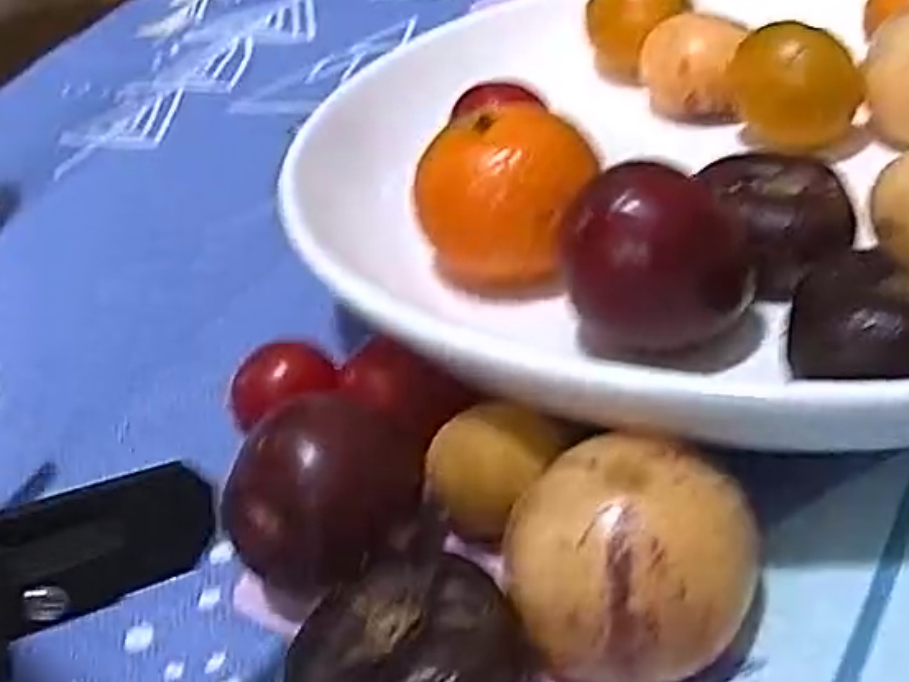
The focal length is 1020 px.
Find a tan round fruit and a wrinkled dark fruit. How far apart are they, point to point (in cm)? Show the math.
Tan round fruit: at (632, 546), depth ≈ 15.7 cm
Wrinkled dark fruit: at (413, 664), depth ≈ 15.9 cm
Difference in the image plane ≈ 3.9 cm
Depth difference = 15.9 - 15.7 = 0.2 cm
Straight-line distance = √(difference in the image plane² + depth difference²) = √(3.9² + 0.2²) = 3.9 cm
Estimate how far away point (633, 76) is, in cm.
31.6
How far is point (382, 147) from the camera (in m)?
0.278
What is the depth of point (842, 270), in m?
0.183
